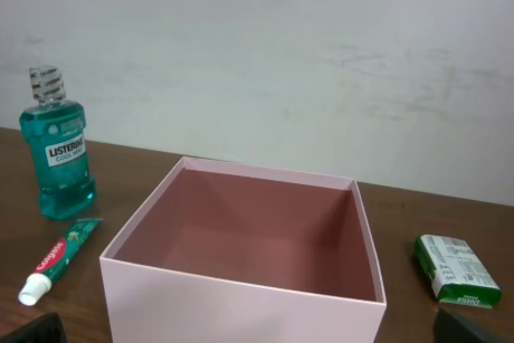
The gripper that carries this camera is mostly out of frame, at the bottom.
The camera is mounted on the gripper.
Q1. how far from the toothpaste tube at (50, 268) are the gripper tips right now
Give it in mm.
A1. Measured from the fingertips, the toothpaste tube at (50, 268) is 309 mm away.

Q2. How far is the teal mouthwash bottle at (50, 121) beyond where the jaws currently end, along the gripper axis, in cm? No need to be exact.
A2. In the gripper's forward direction, the gap from the tips to the teal mouthwash bottle at (50, 121) measures 33 cm.

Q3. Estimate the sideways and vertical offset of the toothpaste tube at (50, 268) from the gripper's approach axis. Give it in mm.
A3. To line the gripper up with the toothpaste tube at (50, 268) in its own frame, it should move 182 mm left and 131 mm down.

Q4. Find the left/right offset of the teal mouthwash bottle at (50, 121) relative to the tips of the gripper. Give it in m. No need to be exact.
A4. The lateral move that lines the hand up with the teal mouthwash bottle at (50, 121) is 0.21 m left.

